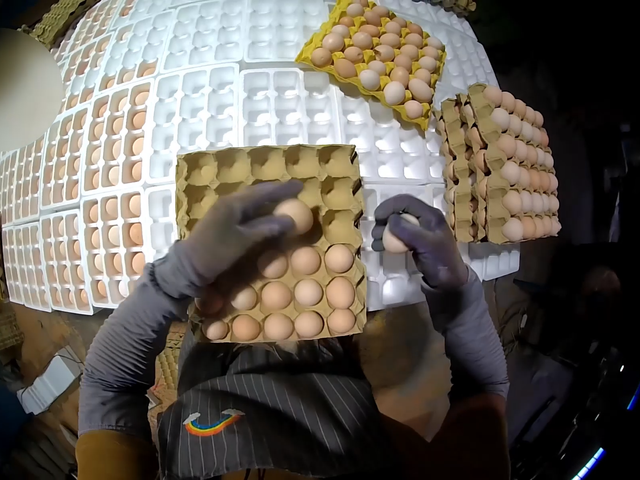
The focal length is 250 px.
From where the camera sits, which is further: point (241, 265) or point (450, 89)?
point (450, 89)

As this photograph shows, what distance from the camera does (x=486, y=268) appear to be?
1.721 feet

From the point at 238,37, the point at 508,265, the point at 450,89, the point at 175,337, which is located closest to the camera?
the point at 238,37

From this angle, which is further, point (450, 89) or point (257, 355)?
point (450, 89)

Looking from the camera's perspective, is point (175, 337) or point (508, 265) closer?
point (508, 265)

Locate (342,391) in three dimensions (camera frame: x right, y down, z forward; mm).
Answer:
(32, 182, 255)

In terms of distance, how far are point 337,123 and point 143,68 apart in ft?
1.521

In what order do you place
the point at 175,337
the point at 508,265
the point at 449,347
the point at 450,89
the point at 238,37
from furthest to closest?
the point at 175,337, the point at 508,265, the point at 450,89, the point at 238,37, the point at 449,347

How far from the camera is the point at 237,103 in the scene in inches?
15.09

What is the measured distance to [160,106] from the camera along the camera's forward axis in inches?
14.43

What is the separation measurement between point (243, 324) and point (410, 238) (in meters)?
0.258

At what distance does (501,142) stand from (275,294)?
1.469 ft

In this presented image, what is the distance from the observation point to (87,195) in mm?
329

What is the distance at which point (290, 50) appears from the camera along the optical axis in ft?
1.335

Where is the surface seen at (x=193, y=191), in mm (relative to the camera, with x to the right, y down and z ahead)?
(-182, -71, 318)

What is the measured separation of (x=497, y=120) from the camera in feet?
0.998

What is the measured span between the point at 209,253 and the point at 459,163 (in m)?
0.458

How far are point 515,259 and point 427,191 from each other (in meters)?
0.386

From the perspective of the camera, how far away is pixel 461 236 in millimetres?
429

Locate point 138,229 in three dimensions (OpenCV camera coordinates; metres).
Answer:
(-0.338, -0.019, 0.368)

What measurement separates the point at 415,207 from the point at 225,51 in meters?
0.484

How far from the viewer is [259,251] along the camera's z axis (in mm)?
332

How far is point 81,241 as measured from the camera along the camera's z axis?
0.331 m
